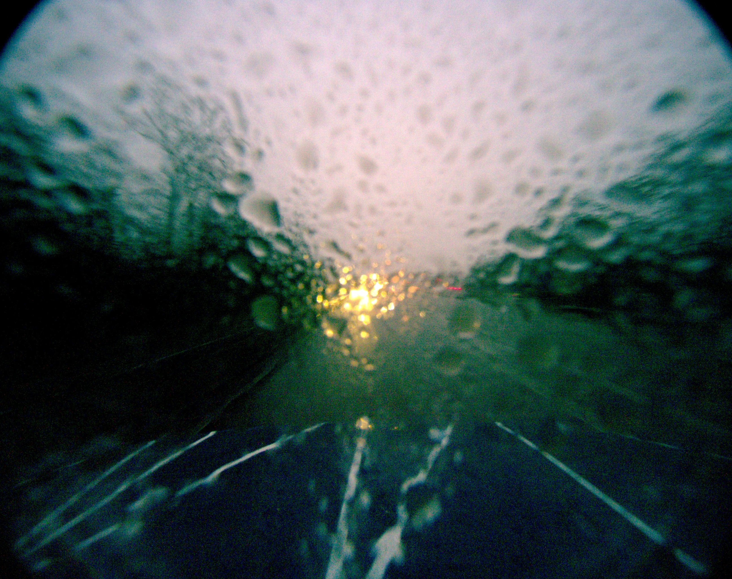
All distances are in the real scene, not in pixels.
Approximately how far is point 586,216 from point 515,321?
46.9m

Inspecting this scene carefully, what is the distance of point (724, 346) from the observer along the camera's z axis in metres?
3.53

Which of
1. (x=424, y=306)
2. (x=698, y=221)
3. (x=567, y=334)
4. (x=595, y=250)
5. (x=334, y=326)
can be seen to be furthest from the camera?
(x=595, y=250)

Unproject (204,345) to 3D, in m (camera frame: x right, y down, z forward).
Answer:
(-5.37, 1.75, 8.45)

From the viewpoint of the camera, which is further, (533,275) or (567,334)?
(533,275)

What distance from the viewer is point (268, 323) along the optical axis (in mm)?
14075

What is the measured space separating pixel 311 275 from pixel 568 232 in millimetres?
49014

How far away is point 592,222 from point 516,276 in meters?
17.4

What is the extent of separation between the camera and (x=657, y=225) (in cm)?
3391

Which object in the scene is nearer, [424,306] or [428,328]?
[428,328]

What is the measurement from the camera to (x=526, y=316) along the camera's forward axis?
1450cm

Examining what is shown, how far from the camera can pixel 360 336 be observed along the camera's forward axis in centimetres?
885

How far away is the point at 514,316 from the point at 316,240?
56.7 m

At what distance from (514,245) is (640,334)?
255ft

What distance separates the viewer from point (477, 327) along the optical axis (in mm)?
10202

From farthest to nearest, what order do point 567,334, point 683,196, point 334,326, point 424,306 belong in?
point 683,196 > point 424,306 > point 334,326 > point 567,334

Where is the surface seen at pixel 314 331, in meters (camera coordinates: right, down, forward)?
(-2.31, 1.70, 11.31)

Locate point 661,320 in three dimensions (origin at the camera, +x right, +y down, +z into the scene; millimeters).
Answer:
(5091, 483, 4448)

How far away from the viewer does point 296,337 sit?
913 cm

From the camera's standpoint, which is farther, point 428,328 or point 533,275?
point 533,275

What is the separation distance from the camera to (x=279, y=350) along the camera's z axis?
23.5ft

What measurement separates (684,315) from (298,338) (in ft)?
30.1

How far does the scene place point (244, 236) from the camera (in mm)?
26616
